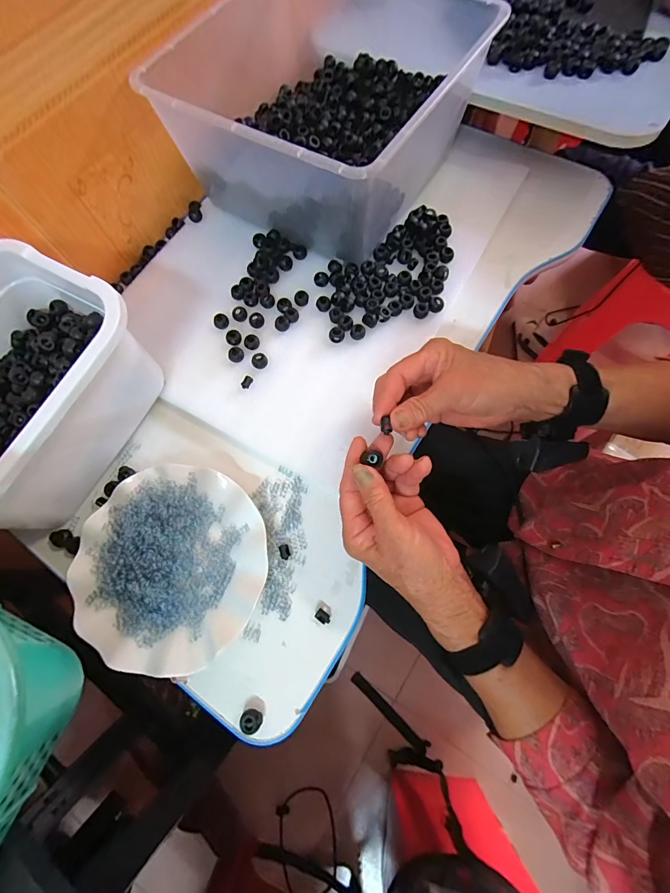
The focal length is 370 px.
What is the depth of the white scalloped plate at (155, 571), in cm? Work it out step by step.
Edges: (166, 464), (166, 679)
Physical size: about 20.5 cm
Size in pixels = 679 - 464 = 215 px
Depth = focal length * physical size / size in pixels = 370 * 20.5 / 215 = 35.3 cm
